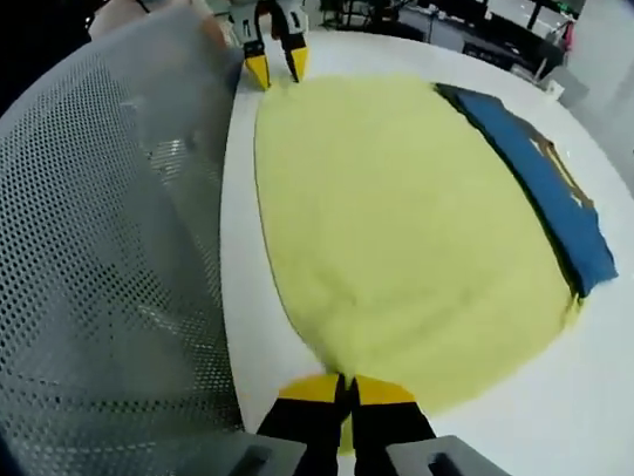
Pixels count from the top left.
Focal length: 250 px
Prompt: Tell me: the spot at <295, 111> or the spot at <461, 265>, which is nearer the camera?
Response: spot at <461, 265>

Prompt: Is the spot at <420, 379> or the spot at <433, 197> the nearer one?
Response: spot at <420, 379>

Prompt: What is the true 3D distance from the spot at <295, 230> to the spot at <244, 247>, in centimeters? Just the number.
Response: 3

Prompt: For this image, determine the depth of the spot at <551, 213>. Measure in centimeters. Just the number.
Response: 17

